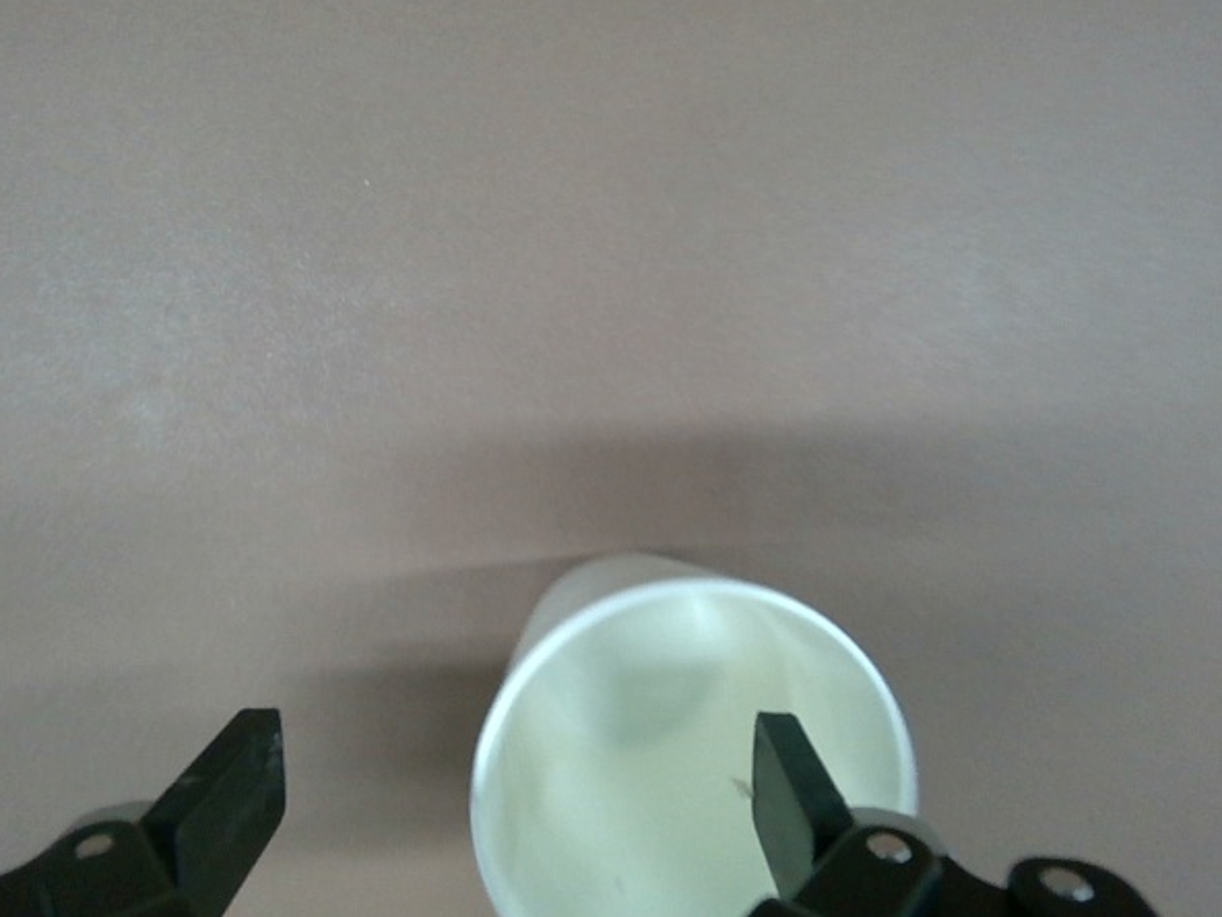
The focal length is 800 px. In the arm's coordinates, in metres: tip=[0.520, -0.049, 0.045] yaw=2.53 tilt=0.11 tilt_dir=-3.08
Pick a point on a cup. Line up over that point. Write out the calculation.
Cup: pixel (614, 759)
Where the gripper would land: (517, 755)
Gap right in the image ≈ 0.027 m
Gap up in the image ≈ -0.020 m
Image right, in the arm's axes = (cos(yaw), sin(yaw)) = (cos(2.53), sin(2.53)) = (-0.819, 0.574)
Image up, in the arm's axes = (-sin(yaw), cos(yaw)) = (-0.574, -0.819)
Move = gap right · image right + gap up · image up = 0.027 · (-0.819, 0.574) + (-0.020) · (-0.574, -0.819) = (-0.011, 0.032) m
New position = tip + move = (0.520, -0.049) + (-0.011, 0.032) = (0.509, -0.017) m
Distance to move = √((-0.011)² + 0.032²) = 0.034 m
Lined up before the move (within 0.02 m)? 0.034 ≥ 0.02, so no
